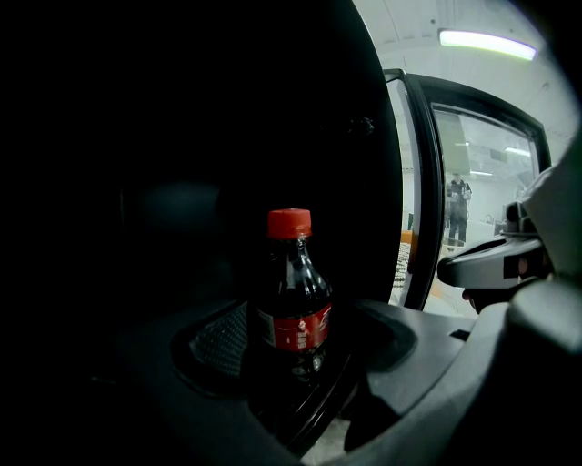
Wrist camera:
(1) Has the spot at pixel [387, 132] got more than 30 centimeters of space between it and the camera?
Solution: no
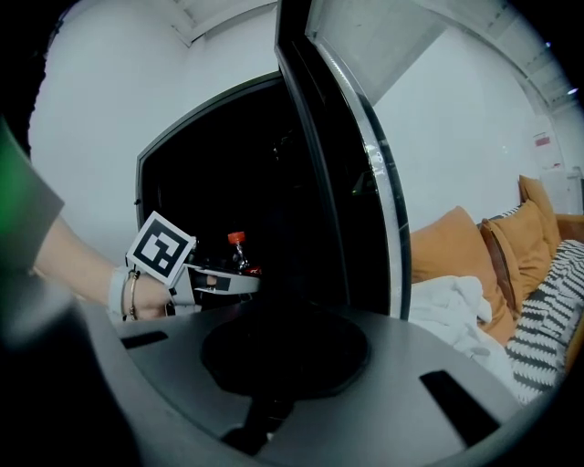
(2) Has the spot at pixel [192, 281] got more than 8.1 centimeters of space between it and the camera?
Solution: yes
